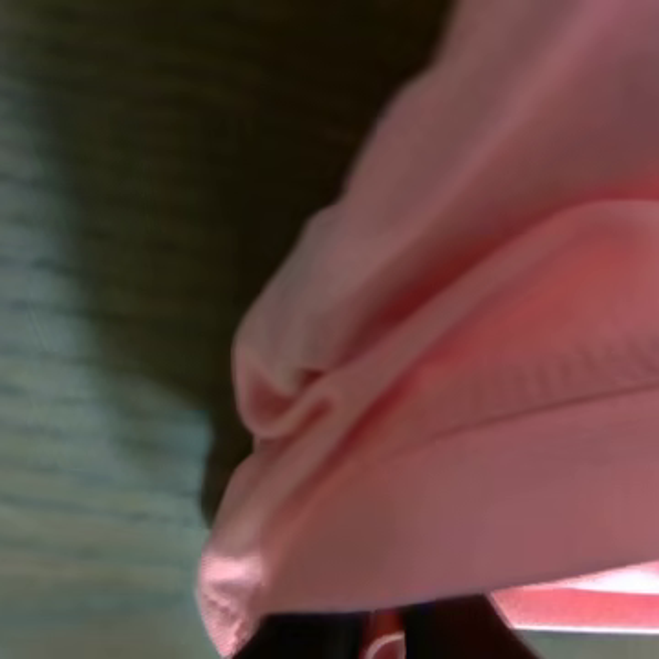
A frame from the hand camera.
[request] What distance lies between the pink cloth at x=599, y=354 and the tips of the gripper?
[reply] I'd put it at 47mm.
